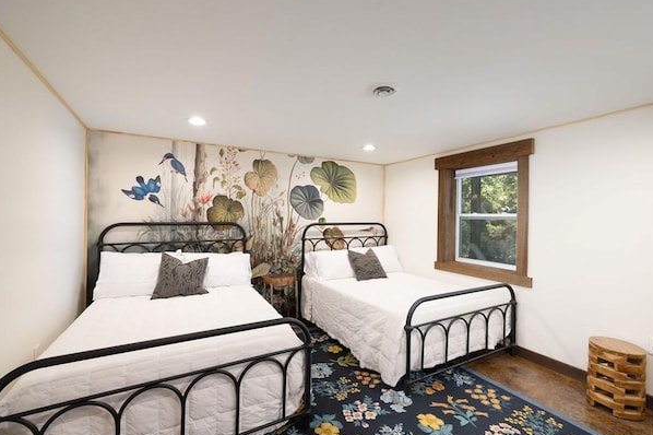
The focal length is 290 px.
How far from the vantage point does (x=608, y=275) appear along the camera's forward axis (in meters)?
2.22

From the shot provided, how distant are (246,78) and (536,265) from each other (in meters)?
2.90

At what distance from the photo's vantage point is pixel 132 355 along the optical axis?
4.65 feet

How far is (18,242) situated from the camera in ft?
4.86

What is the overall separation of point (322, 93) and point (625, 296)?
2.67 m

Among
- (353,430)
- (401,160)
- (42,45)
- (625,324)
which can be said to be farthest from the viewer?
(401,160)

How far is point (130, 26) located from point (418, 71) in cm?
143

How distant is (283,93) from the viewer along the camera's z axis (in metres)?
1.94

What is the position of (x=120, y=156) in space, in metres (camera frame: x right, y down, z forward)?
(-2.04, -0.60, 2.86)

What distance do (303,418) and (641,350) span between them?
2.33 meters

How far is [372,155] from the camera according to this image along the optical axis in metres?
3.84

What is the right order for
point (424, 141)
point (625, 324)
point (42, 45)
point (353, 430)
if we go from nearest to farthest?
1. point (42, 45)
2. point (353, 430)
3. point (625, 324)
4. point (424, 141)

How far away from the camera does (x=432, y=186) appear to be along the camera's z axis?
12.1 ft

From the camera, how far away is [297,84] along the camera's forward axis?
1.81 metres

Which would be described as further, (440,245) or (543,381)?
(440,245)

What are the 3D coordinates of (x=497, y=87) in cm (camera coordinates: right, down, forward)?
(108, -82, 183)

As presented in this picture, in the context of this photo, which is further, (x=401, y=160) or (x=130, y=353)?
(x=401, y=160)

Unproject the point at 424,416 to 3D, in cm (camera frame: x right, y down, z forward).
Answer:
(65, 132, 189)

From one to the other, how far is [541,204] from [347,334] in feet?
7.06

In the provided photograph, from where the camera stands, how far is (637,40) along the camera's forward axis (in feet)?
4.37

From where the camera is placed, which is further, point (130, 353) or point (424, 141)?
point (424, 141)

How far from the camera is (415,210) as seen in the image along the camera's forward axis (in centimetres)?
391

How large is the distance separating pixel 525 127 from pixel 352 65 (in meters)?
1.94
